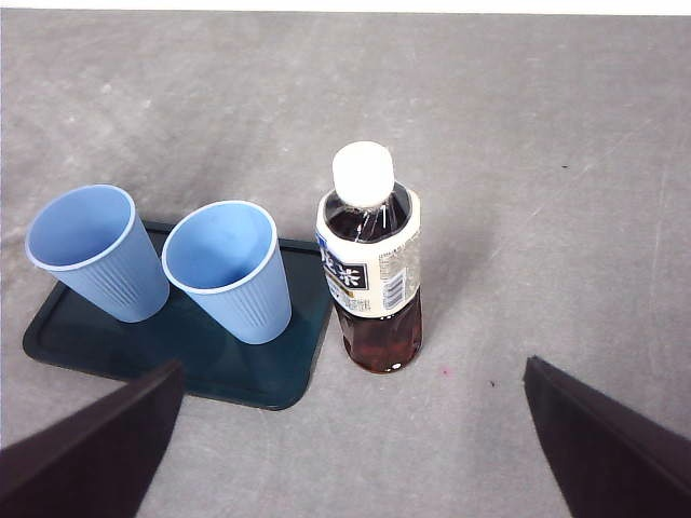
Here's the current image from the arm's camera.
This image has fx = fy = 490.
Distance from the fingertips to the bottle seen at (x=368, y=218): 14.4 cm.
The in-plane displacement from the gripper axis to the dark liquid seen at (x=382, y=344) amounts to 2.0 cm right and 11.5 cm down.
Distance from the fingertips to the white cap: 14.6 cm.
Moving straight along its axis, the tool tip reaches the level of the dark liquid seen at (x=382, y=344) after 20.3 cm.
